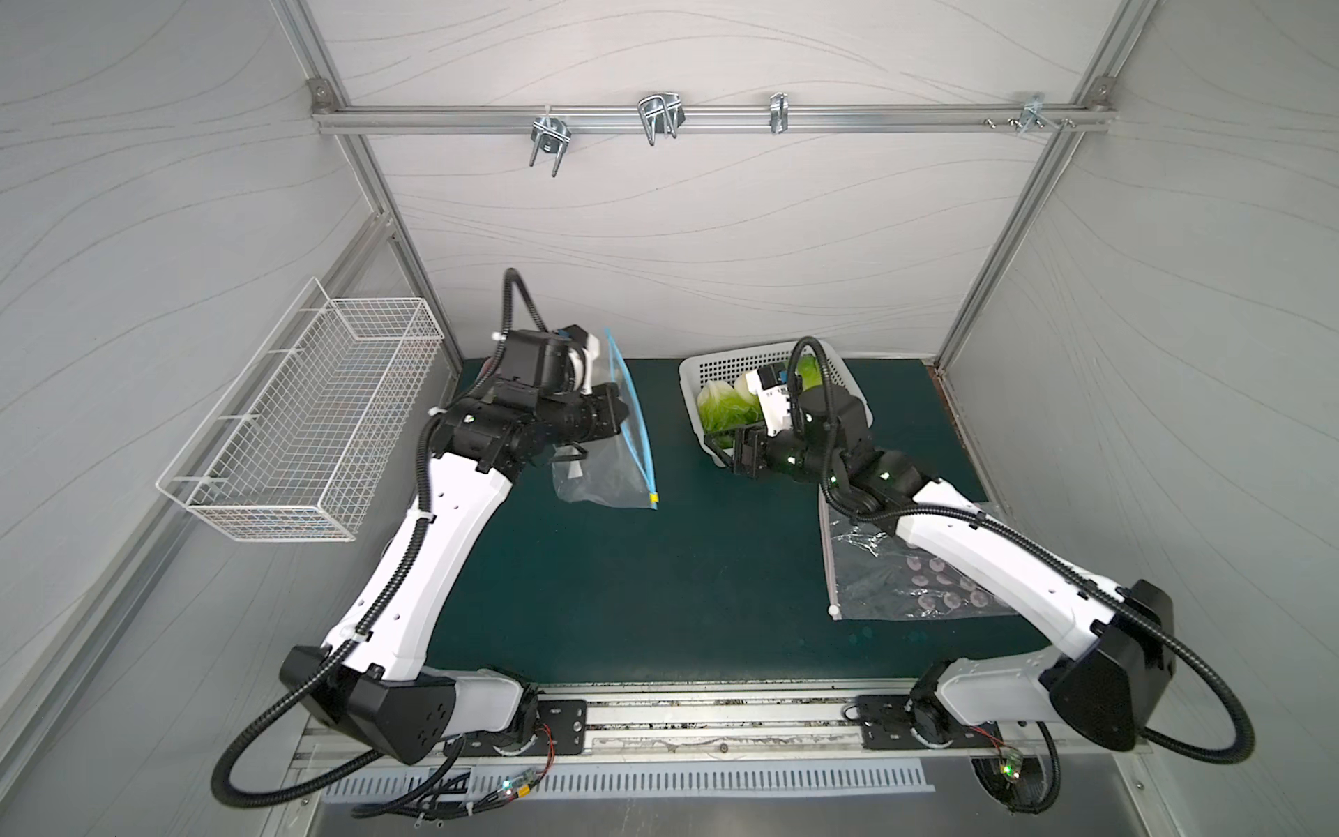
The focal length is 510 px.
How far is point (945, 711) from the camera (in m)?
0.65
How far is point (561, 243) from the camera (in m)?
1.02
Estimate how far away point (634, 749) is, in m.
0.74
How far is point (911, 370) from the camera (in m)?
1.23
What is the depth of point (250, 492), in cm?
62.8
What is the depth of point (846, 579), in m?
0.89
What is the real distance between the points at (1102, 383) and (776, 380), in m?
0.57
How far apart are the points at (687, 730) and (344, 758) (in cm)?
49.5
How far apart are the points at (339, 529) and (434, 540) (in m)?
0.24
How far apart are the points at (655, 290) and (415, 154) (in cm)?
49.9
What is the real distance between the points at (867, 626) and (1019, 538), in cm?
44.7
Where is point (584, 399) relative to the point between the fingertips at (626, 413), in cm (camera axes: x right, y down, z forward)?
-4.0, -1.8, -9.9
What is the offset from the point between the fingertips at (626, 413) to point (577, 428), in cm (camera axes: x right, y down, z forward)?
-4.4, 1.7, -12.8
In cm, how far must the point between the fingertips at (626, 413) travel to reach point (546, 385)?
19.9
